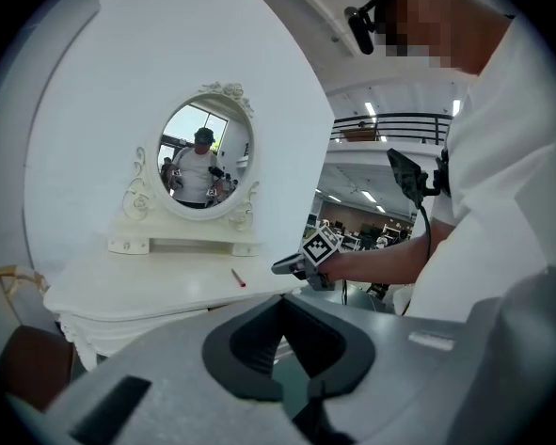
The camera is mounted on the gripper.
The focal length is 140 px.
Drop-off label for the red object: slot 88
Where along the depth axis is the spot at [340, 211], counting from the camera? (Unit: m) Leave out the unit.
5.74
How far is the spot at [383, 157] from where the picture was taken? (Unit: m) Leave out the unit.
2.38
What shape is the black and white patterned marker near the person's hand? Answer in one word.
Square
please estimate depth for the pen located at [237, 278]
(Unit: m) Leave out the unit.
0.54
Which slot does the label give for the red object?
Slot 88
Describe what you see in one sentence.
A person in a white top with a device strapped to one arm stands beside a white dressing table with a mirror and a small red object on it, in a large indoor space.
